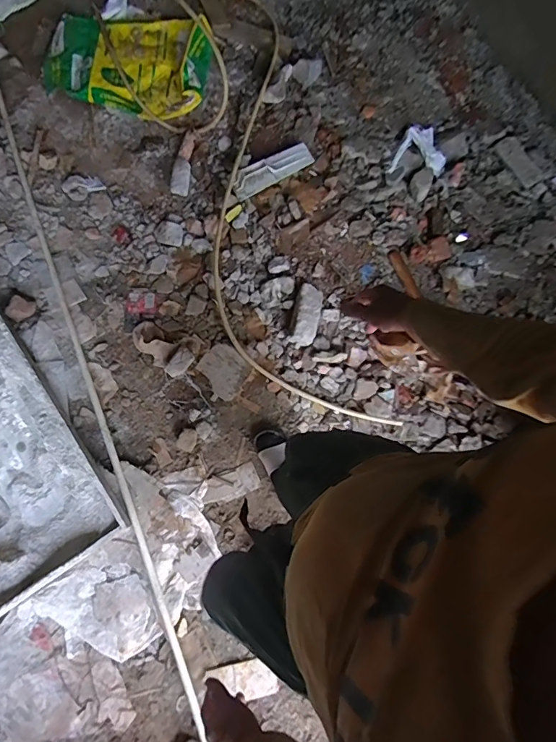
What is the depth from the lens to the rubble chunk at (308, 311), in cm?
140.4
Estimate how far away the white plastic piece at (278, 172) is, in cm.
149.7
